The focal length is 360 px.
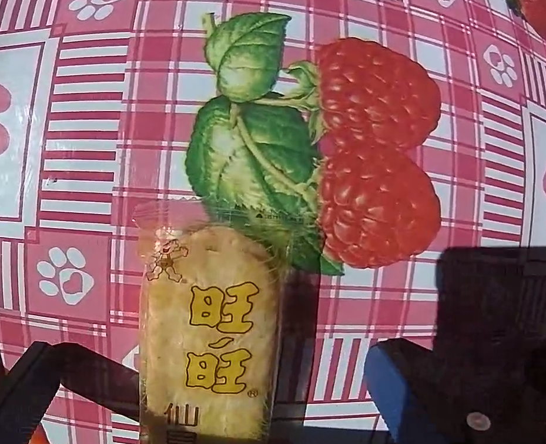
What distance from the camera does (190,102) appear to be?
0.320ft

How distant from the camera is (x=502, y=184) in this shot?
115mm

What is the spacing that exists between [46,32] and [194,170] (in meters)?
0.070

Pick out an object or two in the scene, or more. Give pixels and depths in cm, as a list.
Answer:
- yellow rice cracker packet [205,351]: 7.6 cm

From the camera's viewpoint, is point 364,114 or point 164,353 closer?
point 164,353

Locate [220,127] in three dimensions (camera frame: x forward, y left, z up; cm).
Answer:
(9.9, 1.4, 2.6)

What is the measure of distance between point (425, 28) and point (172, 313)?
0.405 feet

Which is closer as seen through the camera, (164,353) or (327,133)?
(164,353)

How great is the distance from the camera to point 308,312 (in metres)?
0.105

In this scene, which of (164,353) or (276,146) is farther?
(276,146)

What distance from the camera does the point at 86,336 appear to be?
0.094 meters

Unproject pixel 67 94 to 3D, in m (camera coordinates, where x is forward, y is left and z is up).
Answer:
(0.091, 0.060, 0.039)

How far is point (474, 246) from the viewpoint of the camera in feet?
0.371

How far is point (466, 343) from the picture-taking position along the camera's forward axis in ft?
0.368

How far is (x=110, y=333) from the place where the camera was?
3.76 inches

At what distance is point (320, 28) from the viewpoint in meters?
0.103

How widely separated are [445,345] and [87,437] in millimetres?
127

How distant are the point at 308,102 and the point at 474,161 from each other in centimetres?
6.3
